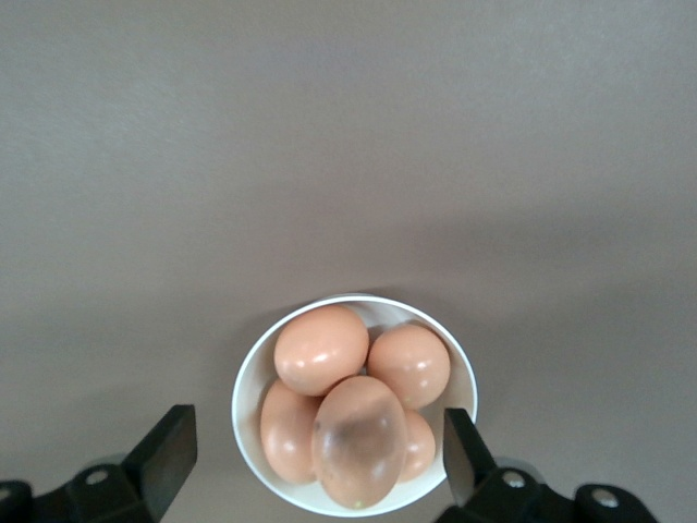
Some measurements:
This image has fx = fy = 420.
Hey, is the bowl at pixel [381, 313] within 2 in of your fingertips right now? Answer: no
Please say distance from gripper finger tip until the tan-orange egg at pixel [407, 359]. I need it in inches. Digits only. Answer: 2.2
